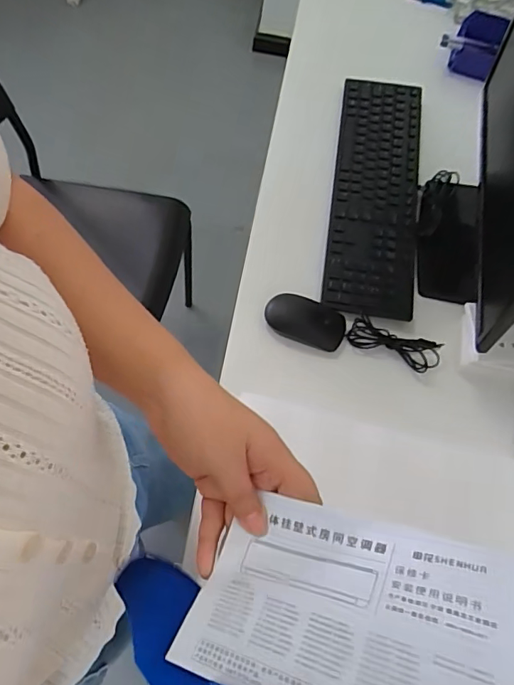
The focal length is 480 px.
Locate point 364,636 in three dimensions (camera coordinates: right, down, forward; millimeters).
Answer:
(53, 148, 235)

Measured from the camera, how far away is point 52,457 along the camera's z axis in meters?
0.20

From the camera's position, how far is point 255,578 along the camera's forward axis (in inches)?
10.92

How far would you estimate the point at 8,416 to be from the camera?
18.4cm

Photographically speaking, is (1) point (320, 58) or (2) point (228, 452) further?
(1) point (320, 58)

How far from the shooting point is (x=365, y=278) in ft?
2.29

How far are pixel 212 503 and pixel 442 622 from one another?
0.494 ft

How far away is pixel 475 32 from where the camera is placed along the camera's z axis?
88.3cm

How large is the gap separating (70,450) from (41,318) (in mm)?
65

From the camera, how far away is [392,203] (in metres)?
0.76

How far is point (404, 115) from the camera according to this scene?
2.765 ft

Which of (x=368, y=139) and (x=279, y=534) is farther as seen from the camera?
(x=368, y=139)

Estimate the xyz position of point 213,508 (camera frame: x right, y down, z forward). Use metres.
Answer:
(-0.030, 0.115, 0.318)

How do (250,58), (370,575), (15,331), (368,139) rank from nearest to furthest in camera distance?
1. (15,331)
2. (370,575)
3. (368,139)
4. (250,58)

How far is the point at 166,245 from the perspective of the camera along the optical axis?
1188 millimetres

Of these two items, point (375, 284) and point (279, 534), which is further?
point (375, 284)

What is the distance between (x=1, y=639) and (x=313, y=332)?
1.759 feet

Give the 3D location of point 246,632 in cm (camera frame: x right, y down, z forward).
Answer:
(-0.6, 16.0, 24.9)

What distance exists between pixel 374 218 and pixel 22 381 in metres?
0.64

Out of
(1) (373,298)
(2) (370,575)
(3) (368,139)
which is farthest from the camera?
(3) (368,139)

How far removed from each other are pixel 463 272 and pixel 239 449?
0.60m

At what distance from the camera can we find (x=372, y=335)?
670mm

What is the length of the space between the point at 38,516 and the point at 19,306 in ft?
0.31
